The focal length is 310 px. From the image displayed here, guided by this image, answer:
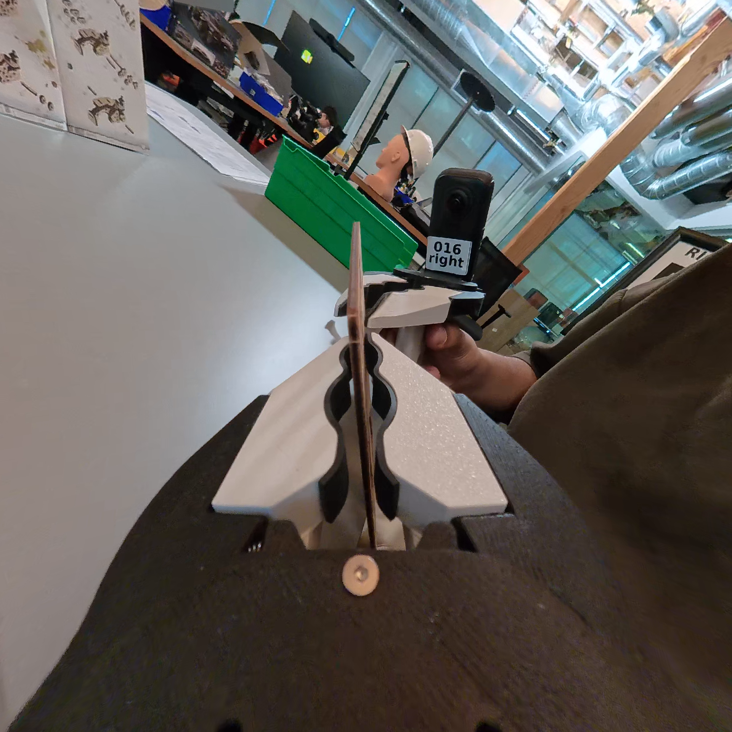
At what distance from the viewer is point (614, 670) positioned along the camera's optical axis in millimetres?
41

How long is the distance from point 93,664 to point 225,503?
0.03m

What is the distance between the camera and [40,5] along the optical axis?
0.845 ft

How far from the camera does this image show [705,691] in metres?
0.15

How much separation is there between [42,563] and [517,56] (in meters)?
5.48

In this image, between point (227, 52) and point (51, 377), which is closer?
point (51, 377)

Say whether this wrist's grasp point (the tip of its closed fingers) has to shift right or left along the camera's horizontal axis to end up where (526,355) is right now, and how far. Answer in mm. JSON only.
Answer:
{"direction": "right", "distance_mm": 235}

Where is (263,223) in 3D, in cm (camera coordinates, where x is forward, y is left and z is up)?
(46.5, 15.6, 21.6)

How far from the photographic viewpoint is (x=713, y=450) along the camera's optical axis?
0.652 ft

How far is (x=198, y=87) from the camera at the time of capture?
2.00 m

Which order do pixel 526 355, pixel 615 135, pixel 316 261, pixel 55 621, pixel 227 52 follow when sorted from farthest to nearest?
pixel 615 135 → pixel 227 52 → pixel 316 261 → pixel 526 355 → pixel 55 621

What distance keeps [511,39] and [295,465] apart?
5298 mm

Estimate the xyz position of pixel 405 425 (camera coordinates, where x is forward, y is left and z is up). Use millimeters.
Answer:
(84, -11, -16)

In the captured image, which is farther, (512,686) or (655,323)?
(655,323)

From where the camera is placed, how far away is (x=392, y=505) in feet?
0.25

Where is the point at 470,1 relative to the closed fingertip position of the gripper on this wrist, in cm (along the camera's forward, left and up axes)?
(332.7, -118.2, 411.8)

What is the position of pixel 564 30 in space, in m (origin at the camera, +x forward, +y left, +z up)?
(3.204, -2.074, 3.498)

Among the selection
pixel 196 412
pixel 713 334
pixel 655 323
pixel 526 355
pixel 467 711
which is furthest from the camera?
pixel 526 355

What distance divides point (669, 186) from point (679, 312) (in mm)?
4131

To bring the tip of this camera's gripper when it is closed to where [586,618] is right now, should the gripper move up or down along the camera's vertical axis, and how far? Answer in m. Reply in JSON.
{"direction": "down", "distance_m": 0.054}

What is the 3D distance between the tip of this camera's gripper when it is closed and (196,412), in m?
0.11

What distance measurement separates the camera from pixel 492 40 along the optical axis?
3.94m

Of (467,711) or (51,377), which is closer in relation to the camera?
(467,711)

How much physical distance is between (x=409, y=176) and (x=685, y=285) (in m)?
1.79

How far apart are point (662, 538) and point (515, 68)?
581.5 centimetres

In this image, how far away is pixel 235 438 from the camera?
0.08 meters

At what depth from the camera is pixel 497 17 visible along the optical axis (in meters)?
3.42
